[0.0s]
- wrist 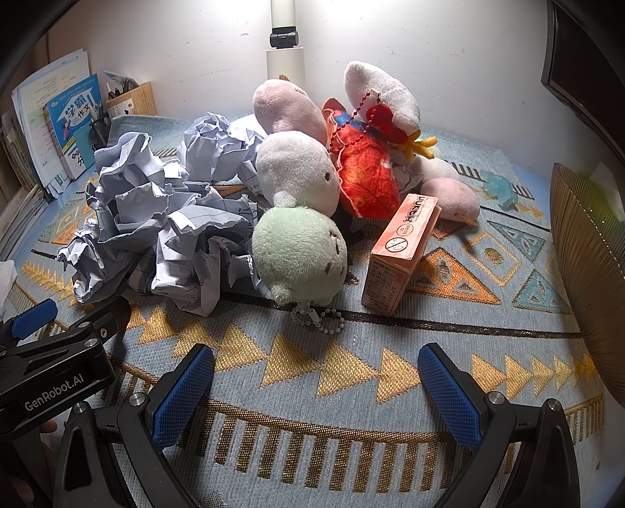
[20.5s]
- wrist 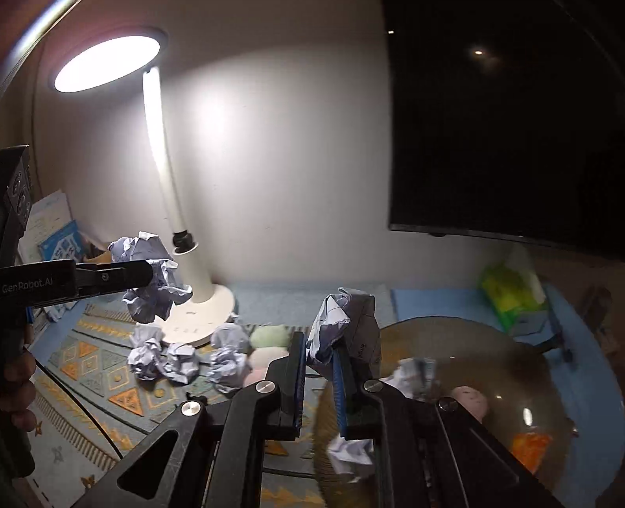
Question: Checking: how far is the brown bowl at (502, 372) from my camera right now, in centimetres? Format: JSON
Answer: {"estimate_cm": 19.9}

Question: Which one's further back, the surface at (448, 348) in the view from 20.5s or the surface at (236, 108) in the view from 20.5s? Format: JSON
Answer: {"estimate": "surface at (236, 108) in the view from 20.5s"}

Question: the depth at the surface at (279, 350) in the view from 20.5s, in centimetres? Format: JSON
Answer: {"estimate_cm": 28.0}

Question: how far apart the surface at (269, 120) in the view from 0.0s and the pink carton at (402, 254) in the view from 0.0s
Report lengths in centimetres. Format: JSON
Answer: {"estimate_cm": 8.0}

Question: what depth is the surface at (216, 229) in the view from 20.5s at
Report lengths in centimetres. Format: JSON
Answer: {"estimate_cm": 40.1}

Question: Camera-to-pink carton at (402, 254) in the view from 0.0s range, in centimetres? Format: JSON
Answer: {"estimate_cm": 8.8}

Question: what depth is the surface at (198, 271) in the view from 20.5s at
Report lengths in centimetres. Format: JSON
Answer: {"estimate_cm": 36.7}

